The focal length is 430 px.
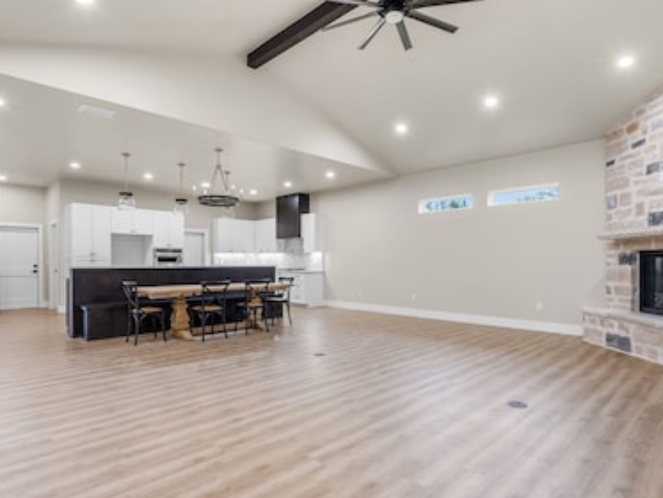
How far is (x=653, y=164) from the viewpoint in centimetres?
532

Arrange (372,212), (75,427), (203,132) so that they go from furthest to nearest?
(372,212)
(203,132)
(75,427)

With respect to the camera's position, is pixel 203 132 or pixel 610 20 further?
pixel 203 132

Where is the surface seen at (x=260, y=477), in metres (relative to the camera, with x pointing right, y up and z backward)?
(-0.37, -1.20, -2.20)

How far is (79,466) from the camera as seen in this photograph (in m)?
2.30

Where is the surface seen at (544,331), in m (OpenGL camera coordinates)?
(3.35, -1.31, -6.70)

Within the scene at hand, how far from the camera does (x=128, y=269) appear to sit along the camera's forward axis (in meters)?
6.88

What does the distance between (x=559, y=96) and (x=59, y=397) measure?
6419mm

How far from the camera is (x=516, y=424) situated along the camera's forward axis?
2959 mm

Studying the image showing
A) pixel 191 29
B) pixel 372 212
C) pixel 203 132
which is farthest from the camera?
pixel 372 212

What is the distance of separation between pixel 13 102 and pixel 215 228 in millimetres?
6431

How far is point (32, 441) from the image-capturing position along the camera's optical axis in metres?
2.61

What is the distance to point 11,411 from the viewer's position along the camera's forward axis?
312 centimetres

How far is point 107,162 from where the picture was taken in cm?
781

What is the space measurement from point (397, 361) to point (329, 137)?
422cm

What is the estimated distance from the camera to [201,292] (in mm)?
6325

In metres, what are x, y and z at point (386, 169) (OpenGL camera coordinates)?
(1.10, 1.54, -8.68)

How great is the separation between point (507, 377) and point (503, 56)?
3.69m

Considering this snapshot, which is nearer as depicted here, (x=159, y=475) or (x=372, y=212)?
(x=159, y=475)

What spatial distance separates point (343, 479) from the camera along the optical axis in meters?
2.19

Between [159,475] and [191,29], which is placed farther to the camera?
[191,29]

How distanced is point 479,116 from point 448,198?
2056 millimetres

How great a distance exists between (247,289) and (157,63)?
3240 millimetres
